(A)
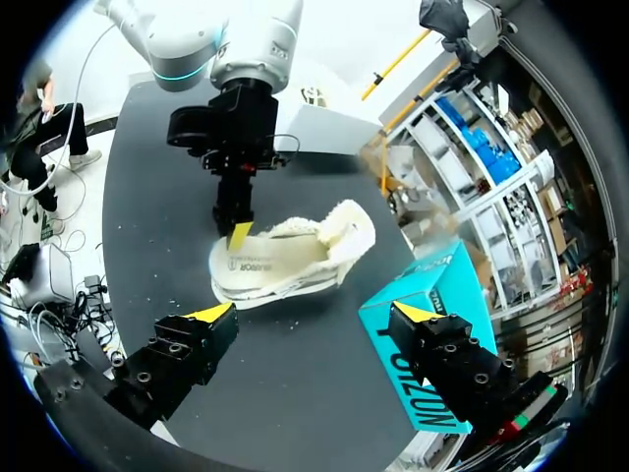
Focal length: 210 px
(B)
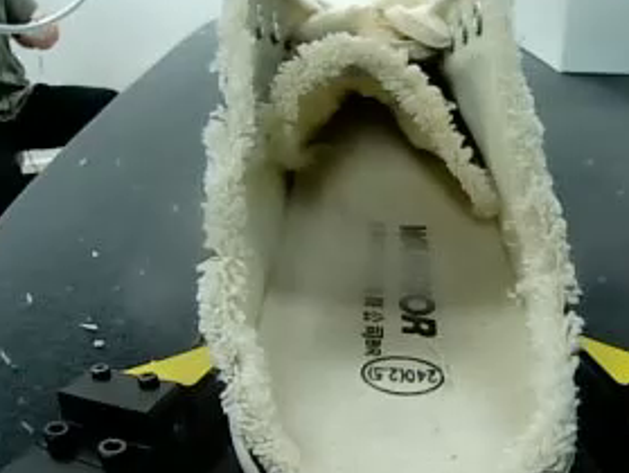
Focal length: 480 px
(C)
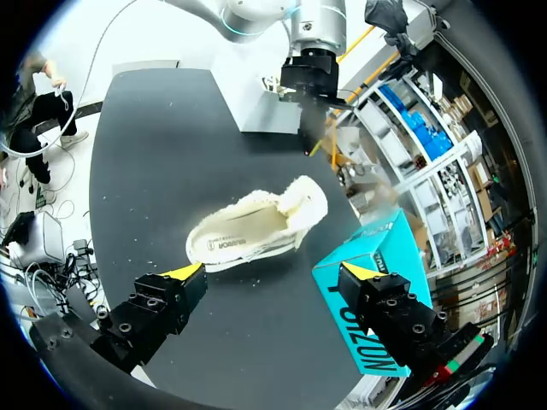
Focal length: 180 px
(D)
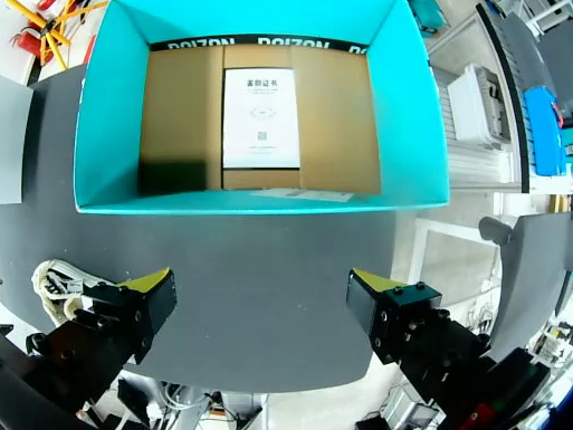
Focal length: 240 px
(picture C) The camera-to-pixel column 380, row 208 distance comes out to 66 inches.
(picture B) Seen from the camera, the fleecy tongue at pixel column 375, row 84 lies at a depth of 5 inches.
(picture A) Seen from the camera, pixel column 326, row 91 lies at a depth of 25 inches.
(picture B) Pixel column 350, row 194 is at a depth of 6 inches.
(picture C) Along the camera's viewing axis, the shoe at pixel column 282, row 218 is 13 inches out.
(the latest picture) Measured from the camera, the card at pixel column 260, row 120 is 13 inches away.
